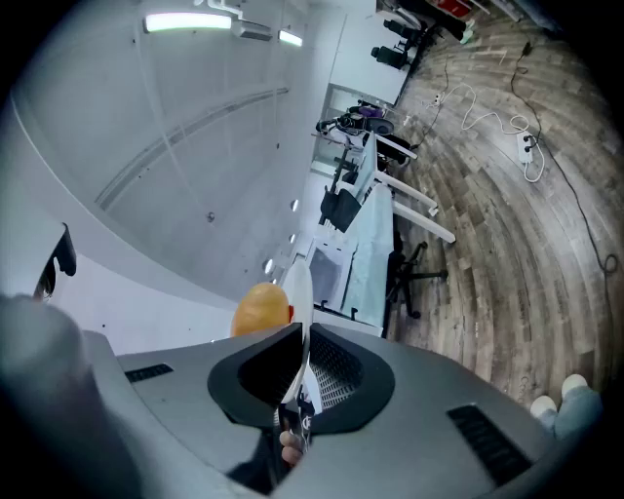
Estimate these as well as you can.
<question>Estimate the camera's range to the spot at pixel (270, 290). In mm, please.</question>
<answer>Approx. 158 millimeters</answer>
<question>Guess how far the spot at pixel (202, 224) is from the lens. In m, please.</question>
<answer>Approx. 2.691 meters</answer>
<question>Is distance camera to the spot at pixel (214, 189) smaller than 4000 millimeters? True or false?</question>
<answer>True</answer>
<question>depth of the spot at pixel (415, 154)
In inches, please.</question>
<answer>Approx. 70.7 inches</answer>
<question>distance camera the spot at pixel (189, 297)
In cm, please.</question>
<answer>Approx. 165.5 centimeters</answer>
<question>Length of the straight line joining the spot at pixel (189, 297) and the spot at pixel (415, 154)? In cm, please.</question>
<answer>Approx. 397.8 centimeters</answer>
